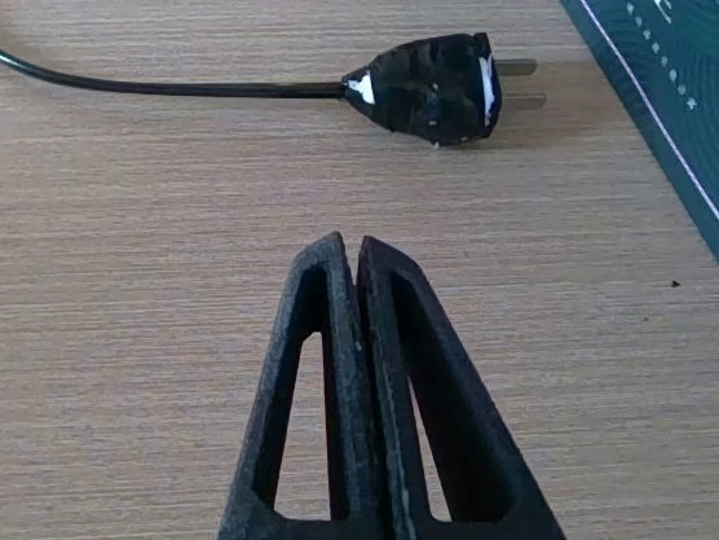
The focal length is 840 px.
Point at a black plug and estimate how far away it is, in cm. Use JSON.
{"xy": [426, 91], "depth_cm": 25.5}
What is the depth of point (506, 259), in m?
0.257
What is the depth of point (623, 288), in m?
0.256
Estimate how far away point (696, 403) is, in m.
0.242
